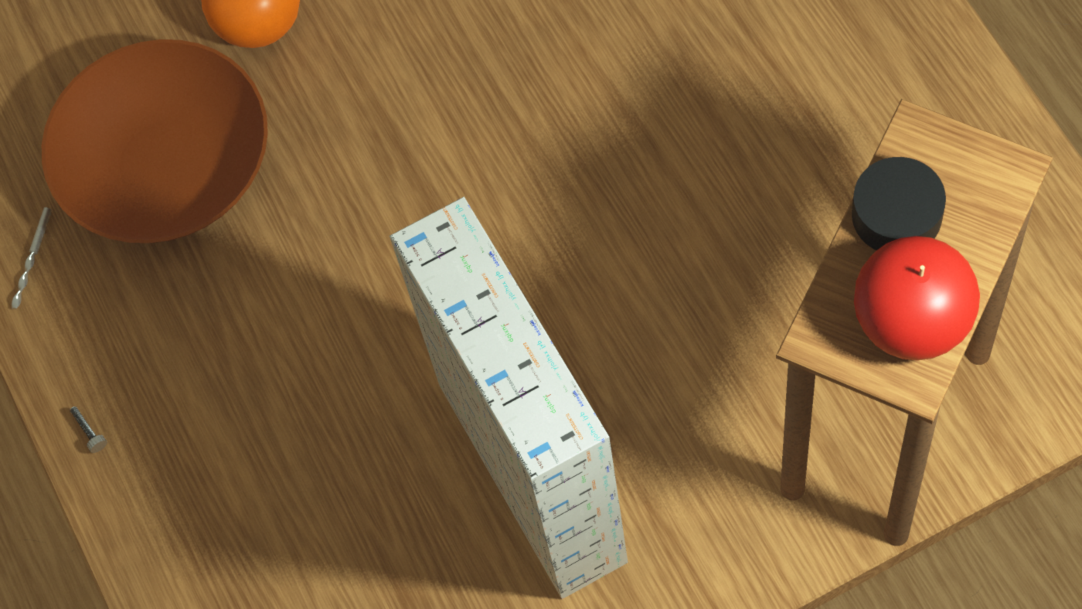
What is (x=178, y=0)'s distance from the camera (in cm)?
181.4

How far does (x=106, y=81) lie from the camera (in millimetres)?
1756

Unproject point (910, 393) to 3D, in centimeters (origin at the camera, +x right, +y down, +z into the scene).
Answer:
(22.1, 5.3, 131.5)

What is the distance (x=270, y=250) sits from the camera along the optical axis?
1715 millimetres

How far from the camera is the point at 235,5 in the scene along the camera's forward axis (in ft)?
5.676

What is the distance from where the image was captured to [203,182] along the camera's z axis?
1740 mm

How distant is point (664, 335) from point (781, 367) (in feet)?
0.301

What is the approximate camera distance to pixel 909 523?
1.538 m

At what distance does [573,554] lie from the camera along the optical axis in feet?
4.953

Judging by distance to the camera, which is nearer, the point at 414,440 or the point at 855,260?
the point at 855,260

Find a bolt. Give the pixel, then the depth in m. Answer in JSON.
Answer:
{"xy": [94, 440], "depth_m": 1.648}

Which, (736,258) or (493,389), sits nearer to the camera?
(493,389)

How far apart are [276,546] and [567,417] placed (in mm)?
355

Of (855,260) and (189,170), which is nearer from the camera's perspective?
(855,260)

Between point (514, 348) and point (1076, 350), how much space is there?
1.592ft

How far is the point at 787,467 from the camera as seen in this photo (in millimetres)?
1541

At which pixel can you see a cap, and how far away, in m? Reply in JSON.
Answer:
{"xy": [897, 202], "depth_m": 1.339}

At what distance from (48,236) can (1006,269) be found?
74.9cm

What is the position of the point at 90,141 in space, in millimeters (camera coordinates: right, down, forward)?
(-359, -130, 1752)
